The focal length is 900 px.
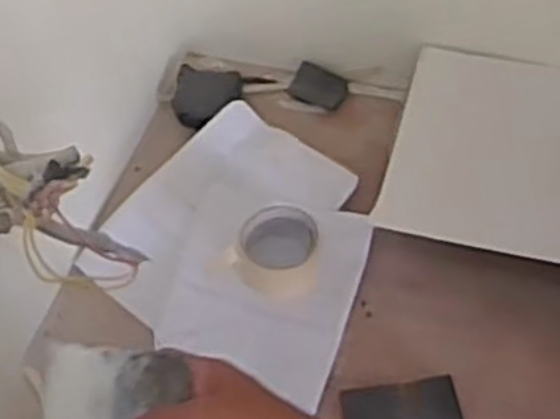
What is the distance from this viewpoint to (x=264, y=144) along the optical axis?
1.099 metres

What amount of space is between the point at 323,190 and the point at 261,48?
0.838 ft

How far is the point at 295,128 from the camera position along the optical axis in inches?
46.14

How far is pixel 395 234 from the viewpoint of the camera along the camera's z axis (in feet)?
3.337

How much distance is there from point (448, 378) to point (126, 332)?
337 mm

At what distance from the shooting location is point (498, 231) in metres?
0.996

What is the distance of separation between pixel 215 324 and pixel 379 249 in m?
0.199

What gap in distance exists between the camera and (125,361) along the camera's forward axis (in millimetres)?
602

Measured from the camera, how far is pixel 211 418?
567 mm

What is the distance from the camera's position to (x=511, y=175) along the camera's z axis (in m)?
1.023

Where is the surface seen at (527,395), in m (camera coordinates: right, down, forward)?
(0.243, 0.179, 0.924)

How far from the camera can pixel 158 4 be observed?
3.801 feet

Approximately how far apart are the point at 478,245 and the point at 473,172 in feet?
0.286

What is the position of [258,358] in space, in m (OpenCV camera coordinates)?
(-0.023, 0.153, 0.970)

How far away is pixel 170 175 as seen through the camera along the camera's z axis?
3.542ft

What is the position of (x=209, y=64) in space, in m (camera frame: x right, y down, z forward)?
(-0.098, -0.204, 1.230)

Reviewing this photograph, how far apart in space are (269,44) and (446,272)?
409 millimetres
